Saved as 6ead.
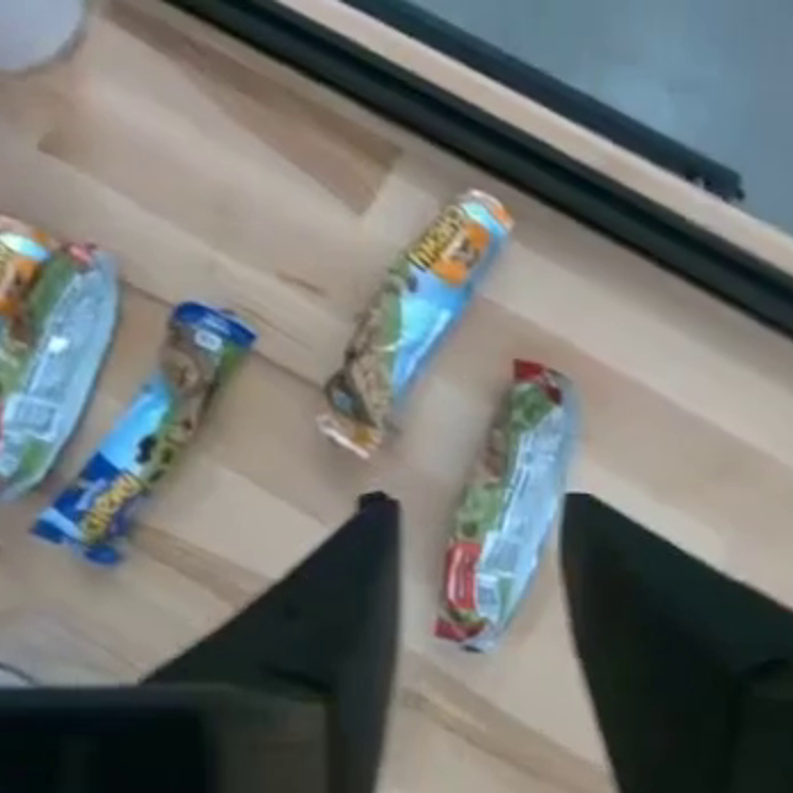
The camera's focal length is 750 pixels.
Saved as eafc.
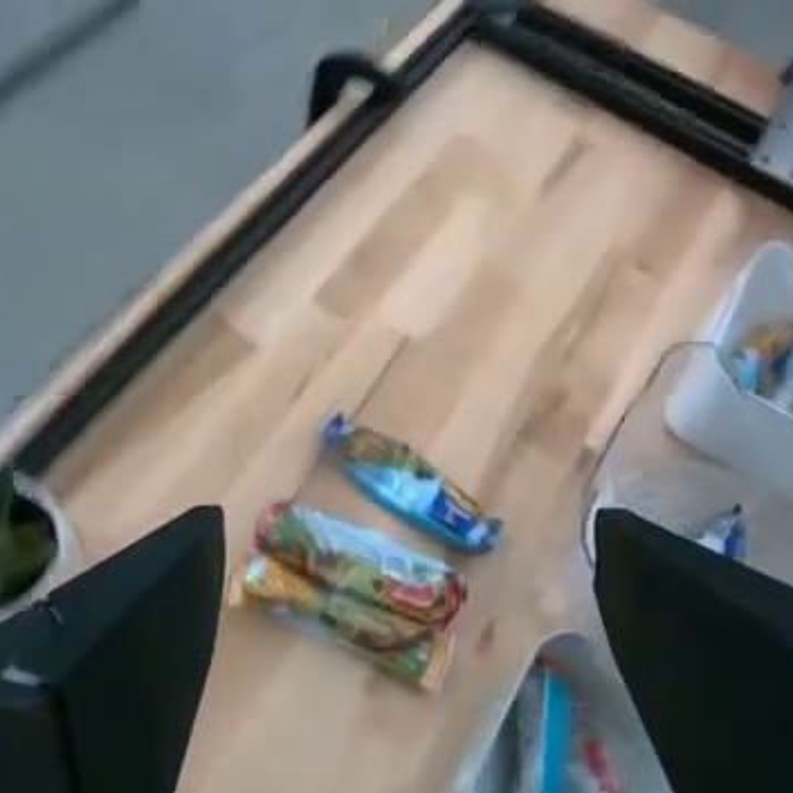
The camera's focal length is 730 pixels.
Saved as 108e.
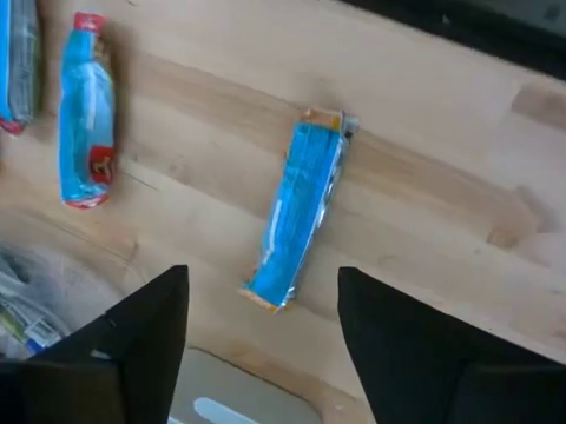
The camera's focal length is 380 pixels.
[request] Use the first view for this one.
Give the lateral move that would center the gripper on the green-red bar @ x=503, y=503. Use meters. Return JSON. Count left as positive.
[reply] {"left_m": -0.023}
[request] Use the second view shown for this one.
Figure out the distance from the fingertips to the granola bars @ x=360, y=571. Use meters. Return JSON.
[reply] {"answer_m": 0.323}
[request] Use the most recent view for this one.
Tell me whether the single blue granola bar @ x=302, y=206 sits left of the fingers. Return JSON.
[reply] {"answer": false}
